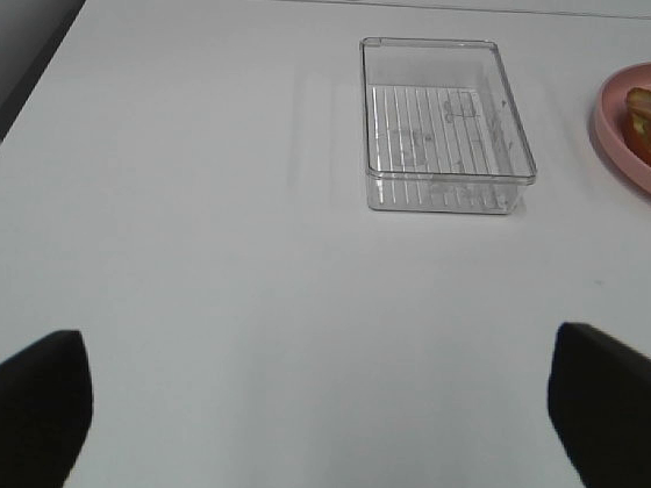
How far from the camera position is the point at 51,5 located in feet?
2.227

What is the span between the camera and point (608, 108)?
1.783ft

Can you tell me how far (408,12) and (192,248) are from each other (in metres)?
0.415

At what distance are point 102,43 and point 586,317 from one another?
21.12 inches

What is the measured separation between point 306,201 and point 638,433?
395 millimetres

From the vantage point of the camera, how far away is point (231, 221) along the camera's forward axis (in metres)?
0.461

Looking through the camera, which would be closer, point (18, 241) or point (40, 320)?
point (40, 320)

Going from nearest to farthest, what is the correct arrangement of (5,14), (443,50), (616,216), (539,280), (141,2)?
1. (539,280)
2. (616,216)
3. (443,50)
4. (5,14)
5. (141,2)

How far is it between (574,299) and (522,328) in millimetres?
51

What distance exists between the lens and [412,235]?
0.460m

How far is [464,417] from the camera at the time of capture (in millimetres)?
367

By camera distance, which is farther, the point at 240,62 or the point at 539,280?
the point at 240,62

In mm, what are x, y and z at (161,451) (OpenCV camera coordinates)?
(-97, 122, 347)

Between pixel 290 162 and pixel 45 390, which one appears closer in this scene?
pixel 45 390

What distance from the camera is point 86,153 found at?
501 mm

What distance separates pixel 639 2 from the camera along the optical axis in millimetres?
705

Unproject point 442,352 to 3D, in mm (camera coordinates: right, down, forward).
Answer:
(79, 73, 395)

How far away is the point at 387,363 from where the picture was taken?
0.388 metres

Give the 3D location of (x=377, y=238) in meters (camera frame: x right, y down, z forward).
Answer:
(0.041, -0.004, 0.456)

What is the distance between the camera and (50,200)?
466 mm

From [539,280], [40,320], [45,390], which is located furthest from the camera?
[539,280]

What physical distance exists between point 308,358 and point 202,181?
0.617 feet

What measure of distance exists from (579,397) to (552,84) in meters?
0.554
